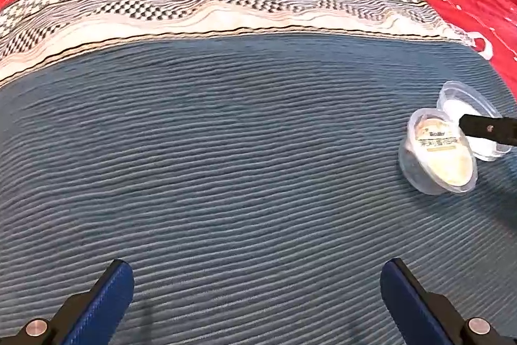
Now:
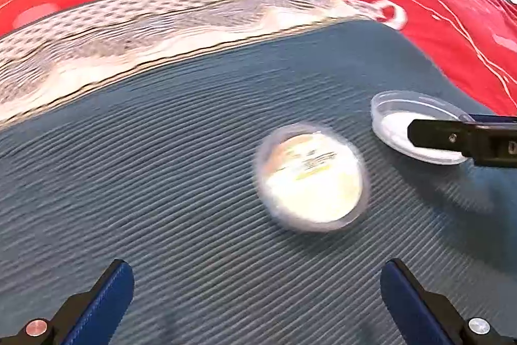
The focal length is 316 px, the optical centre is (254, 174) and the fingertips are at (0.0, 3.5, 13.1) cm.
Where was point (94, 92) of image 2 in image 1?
[249, 36]
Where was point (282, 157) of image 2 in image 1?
[422, 131]
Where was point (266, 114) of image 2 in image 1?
[399, 97]
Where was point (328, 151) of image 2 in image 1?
[453, 136]
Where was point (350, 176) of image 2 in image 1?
[466, 158]
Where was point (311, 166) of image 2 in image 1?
[440, 144]
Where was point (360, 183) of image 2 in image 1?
[471, 166]
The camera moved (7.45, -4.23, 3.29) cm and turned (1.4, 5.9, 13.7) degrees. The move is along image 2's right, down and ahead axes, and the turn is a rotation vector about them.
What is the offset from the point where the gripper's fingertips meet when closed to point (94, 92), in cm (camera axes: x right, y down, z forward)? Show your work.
Same point in image 1: (249, 36)
Lens distortion: too large to triangulate
Estimated depth: about 23.1 cm
Right of the camera: about -13.2 cm
Down from the camera: about -6.8 cm
Offset = (right, down, depth) - fingertips = (-13.2, -6.8, 23.1) - (0.0, 3.5, 13.1) = (-13.2, -10.3, 10.0) cm
Between the fingers? no
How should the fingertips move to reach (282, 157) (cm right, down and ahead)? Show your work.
Same point in image 1: (422, 131)
Lens distortion: too large to triangulate
Estimated depth: about 18.2 cm
Right of the camera = (x - centre x) * depth / focal length = (282 - 254) * 18.2 / 316 = 1.6 cm
Down from the camera = (y - centre y) * depth / focal length = (157 - 174) * 18.2 / 316 = -1.0 cm
Offset = (right, down, depth) - fingertips = (1.6, -1.0, 18.2) - (0.0, 3.5, 13.1) = (1.6, -4.5, 5.1) cm
Between the fingers? no
